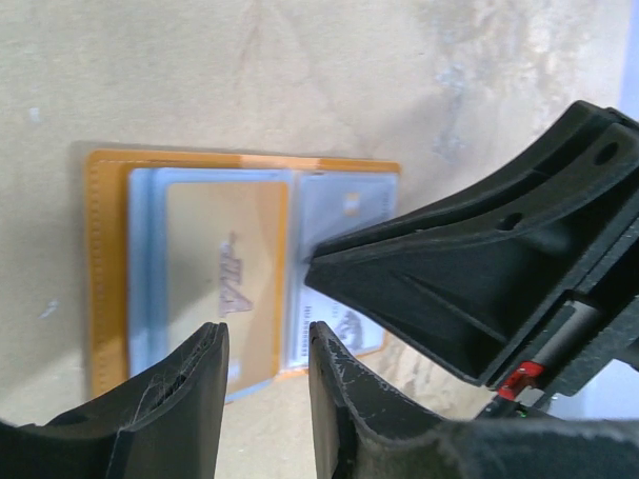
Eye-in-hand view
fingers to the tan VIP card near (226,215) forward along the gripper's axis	0.05 metres
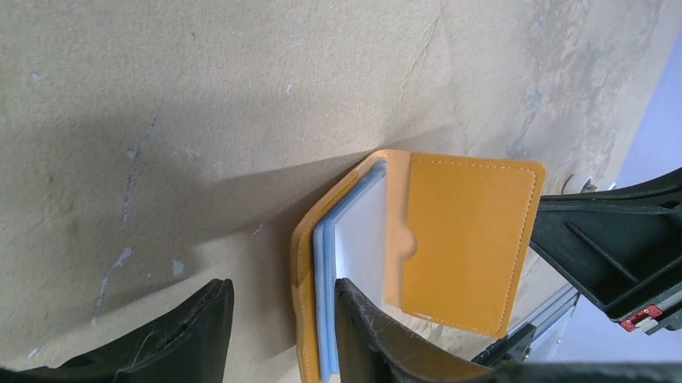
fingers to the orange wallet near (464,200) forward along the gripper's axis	0.05 metres
